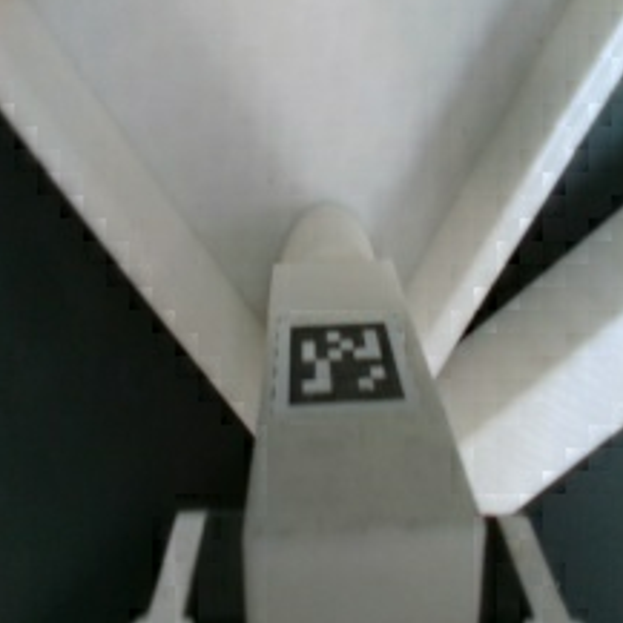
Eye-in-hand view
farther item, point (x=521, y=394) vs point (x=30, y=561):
point (x=30, y=561)
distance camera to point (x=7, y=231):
14.3 cm
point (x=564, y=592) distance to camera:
17.7 cm
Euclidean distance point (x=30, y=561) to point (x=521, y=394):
17.2 cm
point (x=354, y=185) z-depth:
13.9 cm
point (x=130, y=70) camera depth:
13.2 cm
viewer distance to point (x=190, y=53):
13.1 cm
